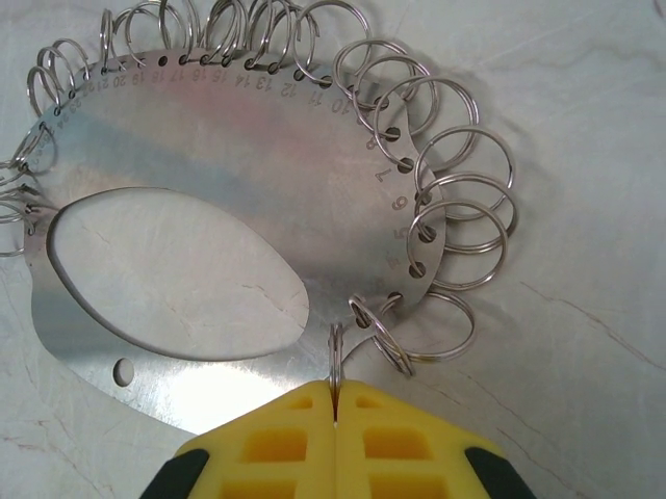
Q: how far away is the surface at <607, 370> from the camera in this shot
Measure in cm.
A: The camera is 8.6 cm from the surface at <607, 370>.
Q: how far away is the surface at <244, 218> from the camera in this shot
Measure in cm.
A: The camera is 12.6 cm from the surface at <244, 218>.
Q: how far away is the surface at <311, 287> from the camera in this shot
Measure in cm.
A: The camera is 11.4 cm from the surface at <311, 287>.
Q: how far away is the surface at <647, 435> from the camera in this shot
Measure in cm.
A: The camera is 8.2 cm from the surface at <647, 435>.
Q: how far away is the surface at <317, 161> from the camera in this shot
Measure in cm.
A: The camera is 12.0 cm from the surface at <317, 161>.
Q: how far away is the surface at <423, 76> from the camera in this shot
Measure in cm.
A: The camera is 11.1 cm from the surface at <423, 76>.
